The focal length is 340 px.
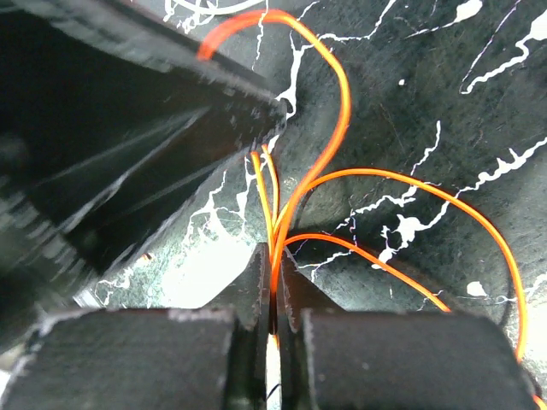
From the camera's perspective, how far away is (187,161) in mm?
96

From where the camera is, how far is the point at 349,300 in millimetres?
142

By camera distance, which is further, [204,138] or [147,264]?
[147,264]

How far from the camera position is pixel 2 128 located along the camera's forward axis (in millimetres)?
55

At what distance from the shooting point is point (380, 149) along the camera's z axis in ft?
0.394

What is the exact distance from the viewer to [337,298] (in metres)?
0.145

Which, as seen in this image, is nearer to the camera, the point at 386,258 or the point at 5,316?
the point at 5,316

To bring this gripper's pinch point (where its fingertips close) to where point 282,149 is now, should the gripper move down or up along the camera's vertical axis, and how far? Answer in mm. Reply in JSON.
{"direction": "up", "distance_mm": 44}

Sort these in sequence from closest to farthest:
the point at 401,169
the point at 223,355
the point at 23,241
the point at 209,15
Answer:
the point at 223,355
the point at 23,241
the point at 401,169
the point at 209,15

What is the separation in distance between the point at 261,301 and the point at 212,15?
11.9 cm

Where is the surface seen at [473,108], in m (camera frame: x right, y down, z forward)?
(0.061, -0.031, 0.104)

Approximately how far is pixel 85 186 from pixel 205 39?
3.86 inches

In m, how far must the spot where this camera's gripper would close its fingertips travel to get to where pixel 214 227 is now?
0.037

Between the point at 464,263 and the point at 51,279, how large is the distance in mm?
123

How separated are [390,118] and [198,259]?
119mm

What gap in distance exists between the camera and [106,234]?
0.084 m

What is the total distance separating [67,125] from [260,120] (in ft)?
0.190

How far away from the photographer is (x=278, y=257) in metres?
0.124

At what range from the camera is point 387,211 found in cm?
12.5

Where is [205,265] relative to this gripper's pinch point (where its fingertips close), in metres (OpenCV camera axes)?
(-0.036, 0.011, 0.029)

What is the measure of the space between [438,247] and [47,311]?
119 mm

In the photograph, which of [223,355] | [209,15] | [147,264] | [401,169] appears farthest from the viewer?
[147,264]

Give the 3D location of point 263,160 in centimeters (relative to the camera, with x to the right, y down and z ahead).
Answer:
(-0.6, -2.1, 14.4)

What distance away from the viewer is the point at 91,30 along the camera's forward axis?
58 millimetres

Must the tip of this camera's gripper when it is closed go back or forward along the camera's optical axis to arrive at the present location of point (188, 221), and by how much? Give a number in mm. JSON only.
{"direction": "forward", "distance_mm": 27}

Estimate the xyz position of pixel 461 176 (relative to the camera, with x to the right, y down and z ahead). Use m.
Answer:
(0.061, -0.011, 0.110)

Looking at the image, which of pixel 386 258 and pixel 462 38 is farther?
pixel 386 258
